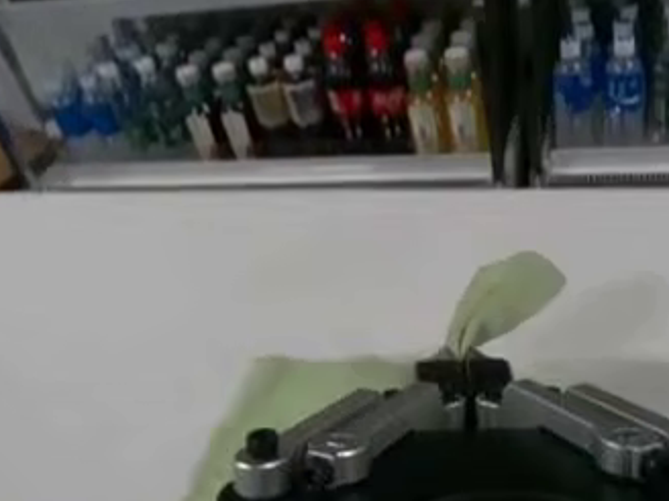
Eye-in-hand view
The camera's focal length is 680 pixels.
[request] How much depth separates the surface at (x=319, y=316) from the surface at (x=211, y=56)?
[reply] approximately 0.997 m
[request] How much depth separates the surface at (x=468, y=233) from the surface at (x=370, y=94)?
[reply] approximately 0.815 m
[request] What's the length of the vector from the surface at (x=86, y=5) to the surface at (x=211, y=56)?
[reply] approximately 0.223 m
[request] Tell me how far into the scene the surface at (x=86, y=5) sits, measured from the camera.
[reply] approximately 1.207 m
